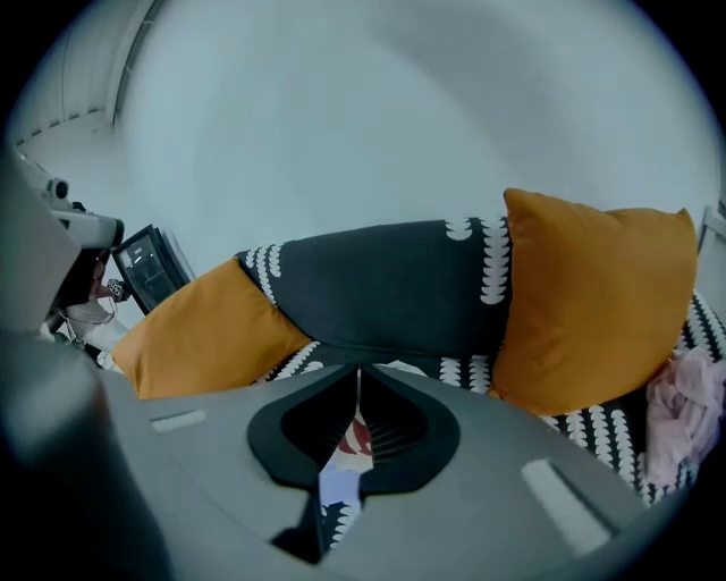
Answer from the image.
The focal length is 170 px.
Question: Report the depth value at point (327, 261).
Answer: 0.391 m

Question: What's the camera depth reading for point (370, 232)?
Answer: 0.356 m

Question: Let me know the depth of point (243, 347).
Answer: 0.374 m

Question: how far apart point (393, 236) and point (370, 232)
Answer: 0.053 m

